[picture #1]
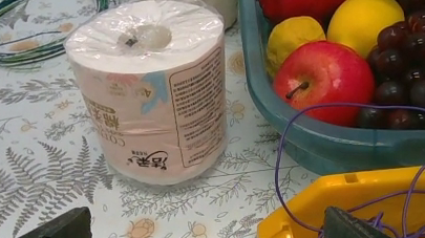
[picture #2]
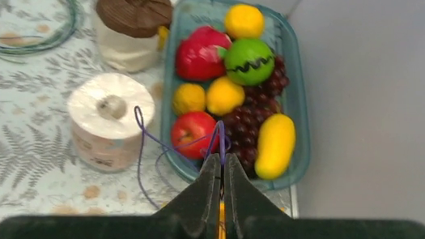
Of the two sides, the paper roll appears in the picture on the left.
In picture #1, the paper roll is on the left.
